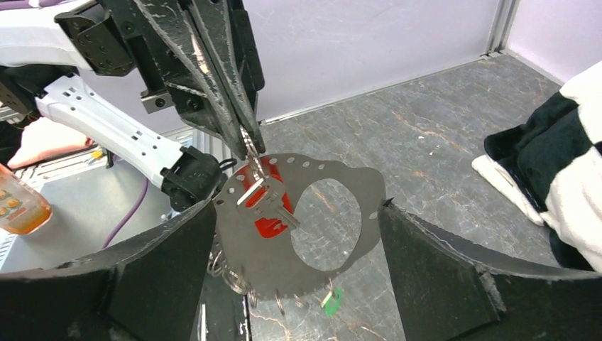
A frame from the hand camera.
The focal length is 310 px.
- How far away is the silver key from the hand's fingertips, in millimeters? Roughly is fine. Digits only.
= 13
